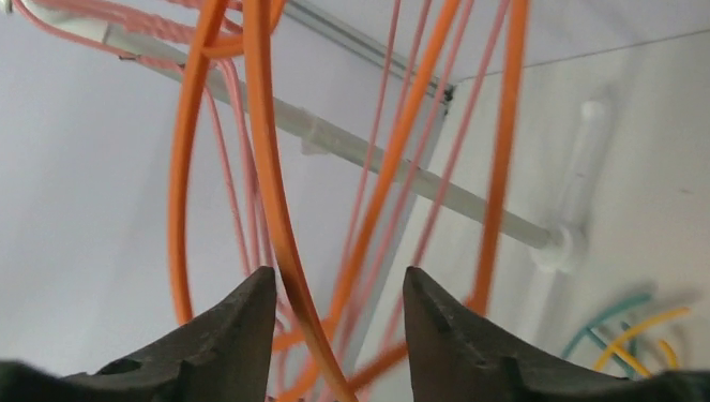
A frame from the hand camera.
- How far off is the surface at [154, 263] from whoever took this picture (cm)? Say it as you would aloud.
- seventy-five centimetres
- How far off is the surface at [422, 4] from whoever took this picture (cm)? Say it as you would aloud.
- sixty-six centimetres
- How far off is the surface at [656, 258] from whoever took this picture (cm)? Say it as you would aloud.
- forty-five centimetres
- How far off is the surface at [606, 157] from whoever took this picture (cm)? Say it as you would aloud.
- fifty-four centimetres
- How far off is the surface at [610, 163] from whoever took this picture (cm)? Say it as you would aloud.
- fifty-four centimetres
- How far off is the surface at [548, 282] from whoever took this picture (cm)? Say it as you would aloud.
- fifty-four centimetres
